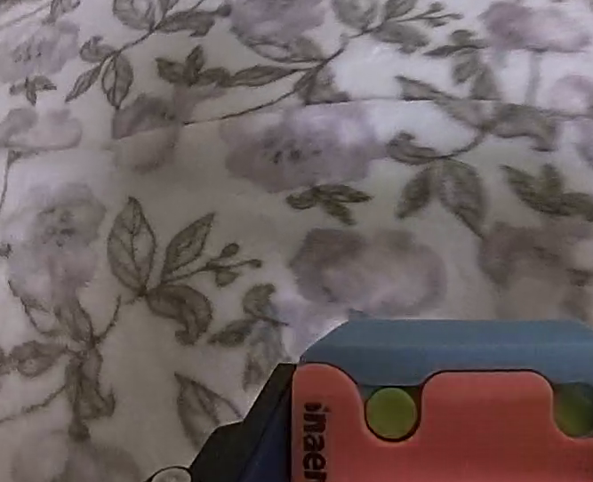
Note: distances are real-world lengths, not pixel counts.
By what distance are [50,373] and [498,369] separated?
213 mm

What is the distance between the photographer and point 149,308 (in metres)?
0.245

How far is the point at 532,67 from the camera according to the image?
0.278 meters

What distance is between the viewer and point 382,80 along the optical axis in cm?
28.4

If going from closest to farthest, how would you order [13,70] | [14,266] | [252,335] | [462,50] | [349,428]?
[349,428] → [252,335] → [14,266] → [462,50] → [13,70]

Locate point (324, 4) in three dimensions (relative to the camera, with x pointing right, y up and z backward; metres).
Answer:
(0.010, 0.144, -0.314)

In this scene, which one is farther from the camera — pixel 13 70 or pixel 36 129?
pixel 13 70

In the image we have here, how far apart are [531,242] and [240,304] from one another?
0.136 m

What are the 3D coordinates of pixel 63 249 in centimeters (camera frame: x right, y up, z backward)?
(-12.1, -0.4, -26.2)

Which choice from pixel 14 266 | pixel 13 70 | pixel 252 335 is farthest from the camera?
pixel 13 70

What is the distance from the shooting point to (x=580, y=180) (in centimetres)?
24.0

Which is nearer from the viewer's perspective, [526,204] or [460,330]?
[460,330]

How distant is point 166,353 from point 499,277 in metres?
0.152

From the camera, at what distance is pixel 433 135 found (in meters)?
0.263

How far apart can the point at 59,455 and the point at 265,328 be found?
0.116 meters

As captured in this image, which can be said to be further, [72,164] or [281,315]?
[72,164]

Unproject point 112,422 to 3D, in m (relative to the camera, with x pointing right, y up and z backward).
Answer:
(-0.086, -0.078, -0.225)

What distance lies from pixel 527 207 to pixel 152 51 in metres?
0.234

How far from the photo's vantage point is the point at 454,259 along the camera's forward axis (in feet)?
0.781

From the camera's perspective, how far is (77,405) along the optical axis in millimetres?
230

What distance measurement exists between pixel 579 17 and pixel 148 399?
0.328 meters

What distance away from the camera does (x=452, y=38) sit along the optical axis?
29.3cm

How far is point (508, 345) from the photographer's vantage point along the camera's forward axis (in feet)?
0.334
